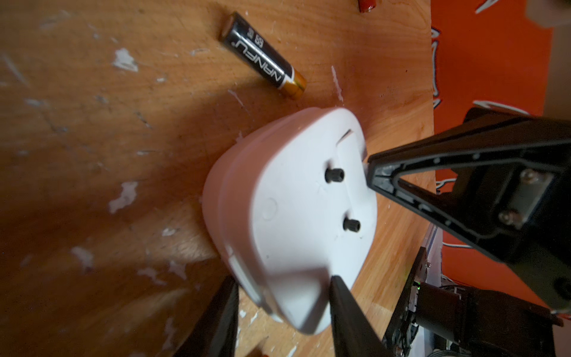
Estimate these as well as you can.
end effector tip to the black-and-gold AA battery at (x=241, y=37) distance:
0.11 metres
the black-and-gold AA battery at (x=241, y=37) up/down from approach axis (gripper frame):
0.10 metres up
